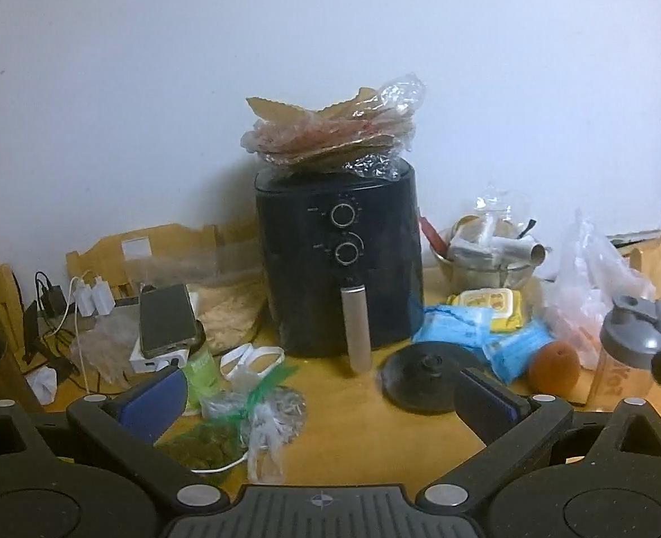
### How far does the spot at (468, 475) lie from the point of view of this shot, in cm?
6.6cm

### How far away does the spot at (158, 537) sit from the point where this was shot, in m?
0.051m

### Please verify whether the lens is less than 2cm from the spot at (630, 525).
nope

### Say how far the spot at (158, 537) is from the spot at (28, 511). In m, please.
0.024m

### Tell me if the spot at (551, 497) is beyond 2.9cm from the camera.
yep

